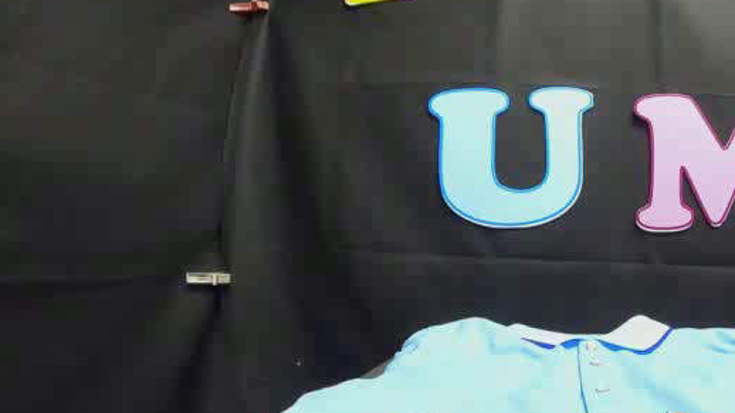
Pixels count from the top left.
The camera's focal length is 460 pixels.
Is the surface at (x=459, y=134) more than 200 cm from where the picture was taken? Reply YES or NO. Answer: NO
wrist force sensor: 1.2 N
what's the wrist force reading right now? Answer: 1.2 N
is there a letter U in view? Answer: Yes, there's a U near the top, right of centre.
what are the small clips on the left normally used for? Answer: Holding fabric or paper in place
What distance is the light-blue shirt near (x=585, y=412) from the camera at? I need it in cm. Round it. Answer: Depth: 24 cm.
Can you tell how far the surface at (x=382, y=61) is from the camera? I need it in cm. Round it. Answer: It's 101 cm away.
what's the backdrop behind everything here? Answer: It's a black fabric-like sheet with some creases in it.
